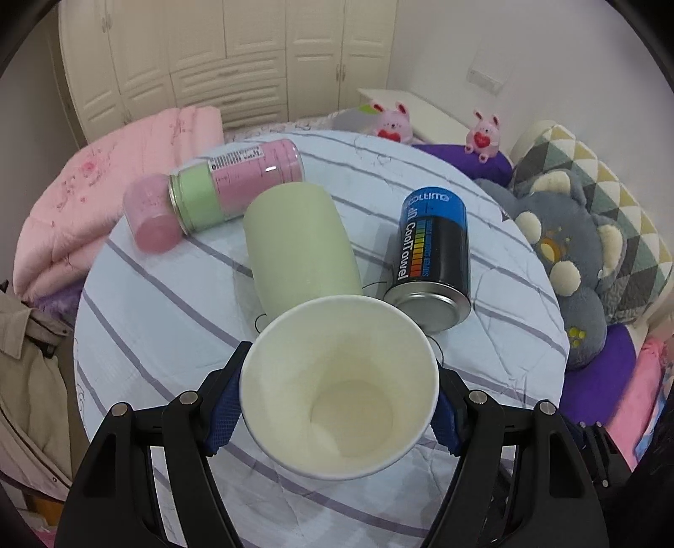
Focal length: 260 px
Can you tell me which is farther away, the spot at x=210, y=88 or the spot at x=245, y=282? the spot at x=210, y=88
Quick one: depth of the spot at x=122, y=339? Don't use digits. seventeen centimetres
distance camera the spot at x=216, y=476
Don't use digits. twelve centimetres
I wonder if the spot at x=376, y=363 is further away from the camera than the spot at x=505, y=146. no
how far between the spot at x=216, y=476 and the spot at x=505, y=146
Don't use digits. one hundred thirty-eight centimetres
What is the true 3D distance from the spot at x=245, y=282 to the spot at x=122, y=339? Don't use digits. thirteen centimetres
Please report the distance between the lens and the spot at x=169, y=227. Don't use digits. twenty-one centimetres
what's the real distance the spot at x=376, y=363 to the spot at x=169, y=227
Don't use digits. twenty-two centimetres
